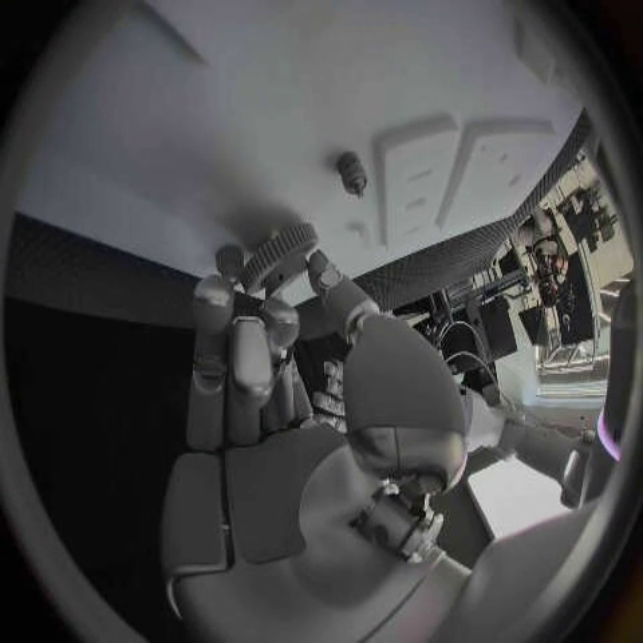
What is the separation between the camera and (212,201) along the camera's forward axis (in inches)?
3.34

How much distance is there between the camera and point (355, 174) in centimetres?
8.1

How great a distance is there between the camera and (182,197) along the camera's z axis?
0.241ft

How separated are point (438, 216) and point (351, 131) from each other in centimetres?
12.8

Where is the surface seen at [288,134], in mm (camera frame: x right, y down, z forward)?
(-13, -70, 67)

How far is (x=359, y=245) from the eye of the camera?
0.576 ft

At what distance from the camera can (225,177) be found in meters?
0.076

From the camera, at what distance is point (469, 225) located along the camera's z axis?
0.572ft

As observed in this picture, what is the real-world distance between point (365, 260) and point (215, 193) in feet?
0.567

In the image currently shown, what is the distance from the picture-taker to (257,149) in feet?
0.225

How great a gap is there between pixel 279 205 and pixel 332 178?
3.6 centimetres

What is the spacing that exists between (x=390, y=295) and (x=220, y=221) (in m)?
0.401

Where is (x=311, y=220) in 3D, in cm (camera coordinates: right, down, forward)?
(-0.4, -6.0, 12.6)

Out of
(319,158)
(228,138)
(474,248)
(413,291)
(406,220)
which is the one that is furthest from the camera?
(413,291)

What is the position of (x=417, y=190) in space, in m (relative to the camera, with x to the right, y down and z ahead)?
(0.074, -0.076, 0.107)

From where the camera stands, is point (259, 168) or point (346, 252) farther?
point (346, 252)

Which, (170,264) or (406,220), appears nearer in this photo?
(170,264)

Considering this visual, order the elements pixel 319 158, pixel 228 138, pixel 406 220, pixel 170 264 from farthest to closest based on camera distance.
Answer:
1. pixel 406 220
2. pixel 170 264
3. pixel 319 158
4. pixel 228 138

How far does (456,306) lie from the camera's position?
0.960 meters

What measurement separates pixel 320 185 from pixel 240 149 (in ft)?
0.168

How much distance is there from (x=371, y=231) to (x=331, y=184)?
71 millimetres

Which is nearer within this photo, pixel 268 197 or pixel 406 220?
pixel 268 197

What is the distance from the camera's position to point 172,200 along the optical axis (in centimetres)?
7.1
